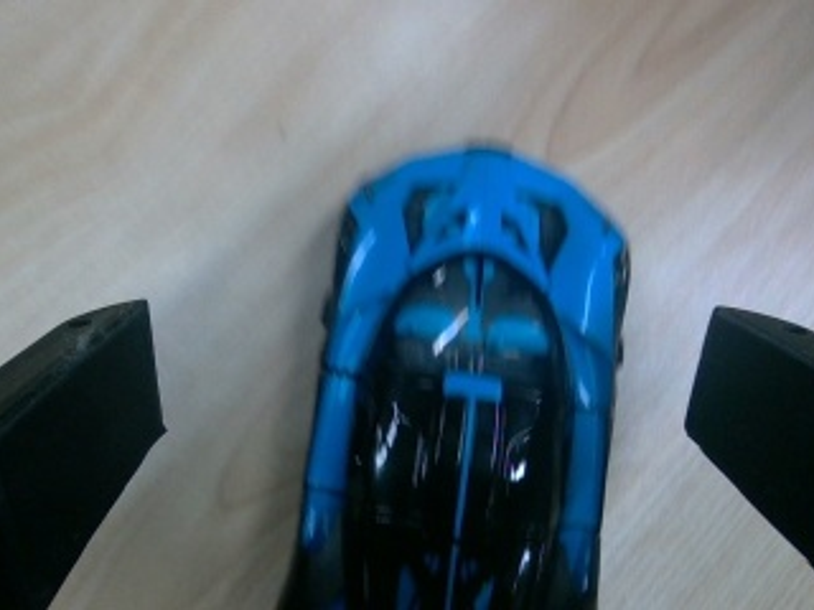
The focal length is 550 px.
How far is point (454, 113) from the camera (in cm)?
16.2
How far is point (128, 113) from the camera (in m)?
0.166
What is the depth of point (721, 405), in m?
0.086
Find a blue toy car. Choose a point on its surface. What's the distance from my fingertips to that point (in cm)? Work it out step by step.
Where the fingertips would meet: pixel (418, 341), depth: about 11.4 cm
Blue toy car: pixel (474, 308), depth: about 12.3 cm
Forward = object depth - fingertip depth = 12.3 - 11.4 = 0.9 cm
Right of the fingertips: about 1.3 cm
Down from the fingertips: about -0.7 cm
Distance = sqrt(forward^2 + right^2 + down^2) = sqrt(0.9^2 + 1.3^2 + (-0.7)^2) = 1.7 cm
